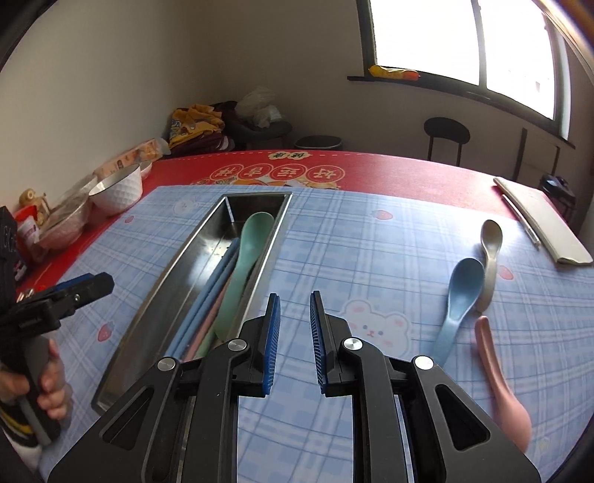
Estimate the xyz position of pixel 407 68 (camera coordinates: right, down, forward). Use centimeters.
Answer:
(61.7, -96.5, 84.1)

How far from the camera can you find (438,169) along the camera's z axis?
40.0 centimetres

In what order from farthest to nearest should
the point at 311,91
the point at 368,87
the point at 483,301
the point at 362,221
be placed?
the point at 311,91
the point at 368,87
the point at 362,221
the point at 483,301

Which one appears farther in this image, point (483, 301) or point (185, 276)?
point (185, 276)

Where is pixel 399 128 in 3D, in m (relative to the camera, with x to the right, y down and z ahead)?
(0.543, -0.603, 0.970)

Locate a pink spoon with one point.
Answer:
[498, 375]

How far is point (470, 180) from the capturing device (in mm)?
357

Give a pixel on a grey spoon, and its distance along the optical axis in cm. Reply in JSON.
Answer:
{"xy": [490, 256], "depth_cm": 18.3}

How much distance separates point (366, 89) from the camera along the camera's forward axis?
0.905 meters

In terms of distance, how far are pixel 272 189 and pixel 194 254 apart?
0.195m

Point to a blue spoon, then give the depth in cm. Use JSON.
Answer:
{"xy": [459, 301], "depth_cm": 16.0}

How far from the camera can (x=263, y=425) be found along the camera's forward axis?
0.393ft

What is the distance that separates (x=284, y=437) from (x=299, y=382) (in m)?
0.044

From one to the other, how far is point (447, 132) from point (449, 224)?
92.9cm

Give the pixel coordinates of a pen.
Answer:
[523, 223]

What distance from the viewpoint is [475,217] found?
0.864ft

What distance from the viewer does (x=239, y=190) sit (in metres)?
0.387

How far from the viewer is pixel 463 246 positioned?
225mm

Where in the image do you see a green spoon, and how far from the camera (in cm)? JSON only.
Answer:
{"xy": [241, 268], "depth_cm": 20.9}

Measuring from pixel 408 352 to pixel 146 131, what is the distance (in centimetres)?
111.8

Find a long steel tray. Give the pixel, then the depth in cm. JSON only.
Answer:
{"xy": [156, 294], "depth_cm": 17.0}

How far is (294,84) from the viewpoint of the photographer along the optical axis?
1.000 m

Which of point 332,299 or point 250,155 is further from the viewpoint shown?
point 250,155
